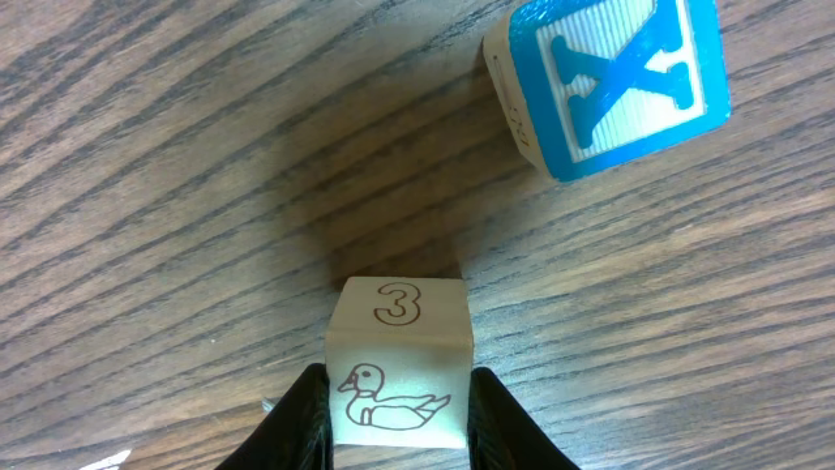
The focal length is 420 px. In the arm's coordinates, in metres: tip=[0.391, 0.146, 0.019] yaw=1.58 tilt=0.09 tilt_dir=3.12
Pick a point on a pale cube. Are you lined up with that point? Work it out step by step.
Pale cube: pixel (397, 353)
Spot straight below the gripper: (413, 388)
Error right in the picture ≈ -0.003 m
Error up in the picture ≈ 0.014 m
Picture right, in the arm's axes = (cos(yaw), sin(yaw)) = (cos(1.58), sin(1.58)) = (-0.009, 1.000)
Picture up, in the arm's axes = (-sin(yaw), cos(yaw)) = (-1.000, -0.009)
Move = error right · picture right + error up · picture up = -0.003 · (-0.009, 1.000) + 0.014 · (-1.000, -0.009) = (-0.014, -0.003) m
New position = tip + move = (0.391, 0.146) + (-0.014, -0.003) = (0.377, 0.143) m
Distance to move = √((-0.014)² + (-0.003)²) = 0.014 m
Lined up (within 0.02 m)? 0.014 < 0.02, so yes
